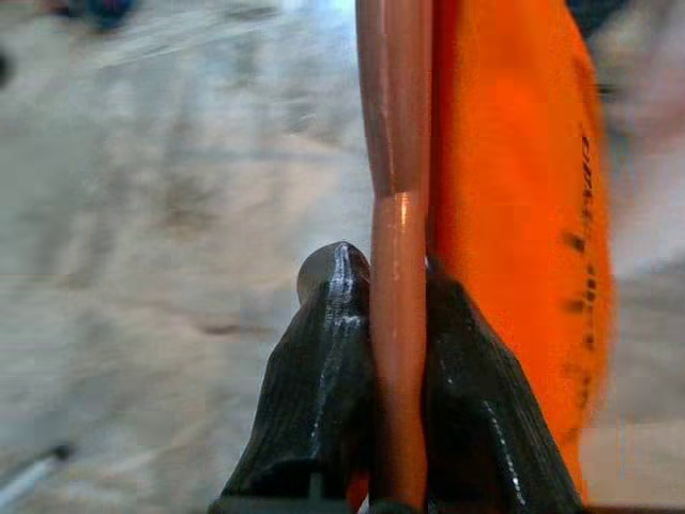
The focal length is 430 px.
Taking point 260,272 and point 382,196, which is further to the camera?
point 260,272

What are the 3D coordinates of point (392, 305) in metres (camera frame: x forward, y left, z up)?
(0.063, -0.007, -0.008)

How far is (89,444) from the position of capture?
0.783 meters

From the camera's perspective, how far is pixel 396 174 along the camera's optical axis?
0.211 feet

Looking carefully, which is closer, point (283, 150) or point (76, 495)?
point (76, 495)

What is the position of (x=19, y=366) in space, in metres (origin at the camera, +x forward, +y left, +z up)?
(0.852, 0.636, -0.225)

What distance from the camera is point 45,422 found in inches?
31.74

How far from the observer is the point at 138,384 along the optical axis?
2.644ft

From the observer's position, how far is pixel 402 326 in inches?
2.45

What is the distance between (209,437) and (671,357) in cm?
82.0

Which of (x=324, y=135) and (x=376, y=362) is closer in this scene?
(x=376, y=362)

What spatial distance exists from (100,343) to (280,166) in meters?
0.518

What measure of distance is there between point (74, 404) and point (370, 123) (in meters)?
0.951

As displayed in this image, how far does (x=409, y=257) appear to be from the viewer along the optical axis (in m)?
0.064

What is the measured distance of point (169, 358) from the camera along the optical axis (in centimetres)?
81.5

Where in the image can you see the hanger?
(397, 257)

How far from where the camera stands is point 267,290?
0.837 metres

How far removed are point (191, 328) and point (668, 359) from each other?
33.95 inches
